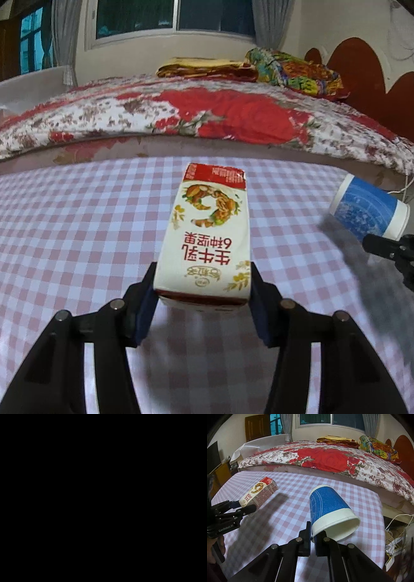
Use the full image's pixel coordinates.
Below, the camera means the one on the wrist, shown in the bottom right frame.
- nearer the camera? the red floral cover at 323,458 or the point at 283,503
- Closer: the point at 283,503
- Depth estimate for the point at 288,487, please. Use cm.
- That's 27.7 centimeters.
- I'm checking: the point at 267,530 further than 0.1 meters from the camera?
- Yes.
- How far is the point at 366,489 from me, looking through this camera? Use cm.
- Roughly 25.4 centimeters from the viewpoint.
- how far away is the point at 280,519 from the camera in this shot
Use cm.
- 18.7 centimeters.
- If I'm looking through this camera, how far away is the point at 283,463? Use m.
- 0.362 meters, roughly.
